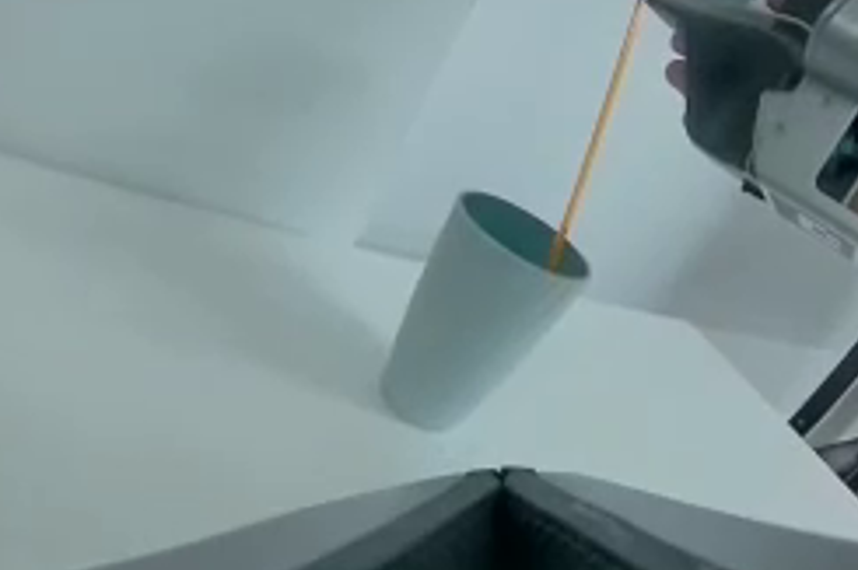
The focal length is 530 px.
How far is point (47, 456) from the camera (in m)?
0.159
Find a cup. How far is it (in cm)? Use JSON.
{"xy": [485, 305], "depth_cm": 24.1}
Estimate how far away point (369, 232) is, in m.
0.630
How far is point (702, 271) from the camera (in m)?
0.943
